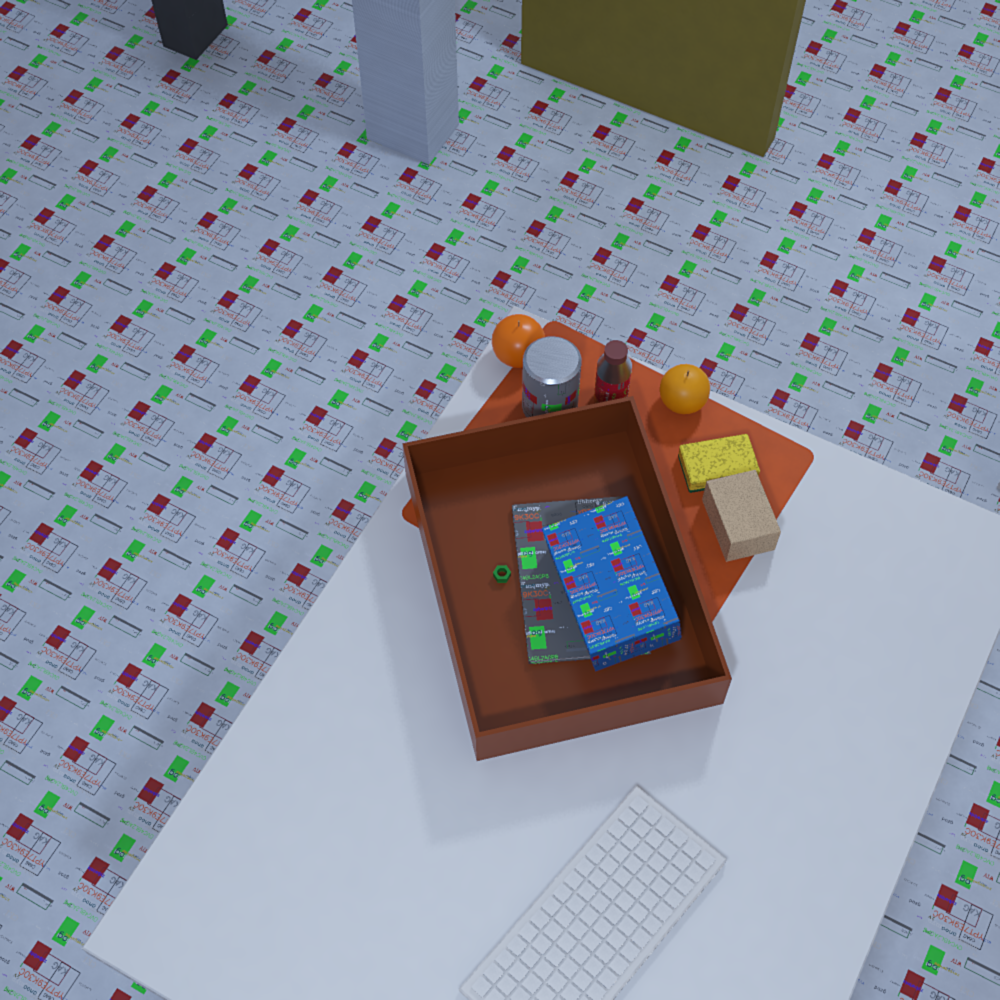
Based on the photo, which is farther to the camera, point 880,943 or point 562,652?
point 880,943

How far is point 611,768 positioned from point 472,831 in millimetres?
176

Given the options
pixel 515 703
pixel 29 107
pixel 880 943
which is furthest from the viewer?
pixel 29 107

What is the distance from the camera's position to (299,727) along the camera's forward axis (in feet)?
5.666

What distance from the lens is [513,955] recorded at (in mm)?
1581

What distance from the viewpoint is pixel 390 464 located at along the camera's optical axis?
2965 mm

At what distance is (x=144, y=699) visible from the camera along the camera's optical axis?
8.893 feet

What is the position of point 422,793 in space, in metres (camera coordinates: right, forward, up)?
(-0.089, 1.686, -0.336)

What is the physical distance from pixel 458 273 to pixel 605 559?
1588mm

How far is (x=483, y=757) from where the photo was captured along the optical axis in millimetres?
1699

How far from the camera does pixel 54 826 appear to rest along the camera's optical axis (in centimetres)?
259.0

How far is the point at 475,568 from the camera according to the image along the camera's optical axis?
1.828 meters

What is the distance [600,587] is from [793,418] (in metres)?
1.406

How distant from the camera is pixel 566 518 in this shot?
6.079ft

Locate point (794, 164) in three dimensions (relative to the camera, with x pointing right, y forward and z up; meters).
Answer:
(0.674, 3.370, 0.768)

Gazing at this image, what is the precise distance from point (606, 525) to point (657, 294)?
1.514 metres

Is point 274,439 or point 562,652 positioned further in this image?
point 274,439
